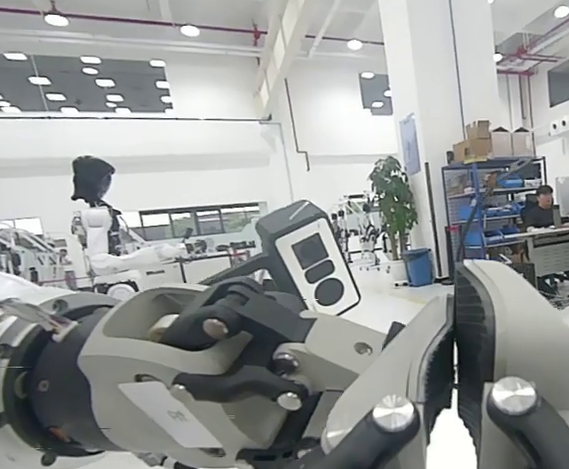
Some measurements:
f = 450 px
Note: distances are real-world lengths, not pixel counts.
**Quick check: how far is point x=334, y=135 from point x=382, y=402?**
768cm

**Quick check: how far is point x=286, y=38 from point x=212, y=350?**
743cm

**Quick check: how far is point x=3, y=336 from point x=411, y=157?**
503cm

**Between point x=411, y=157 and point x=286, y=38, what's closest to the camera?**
point x=411, y=157

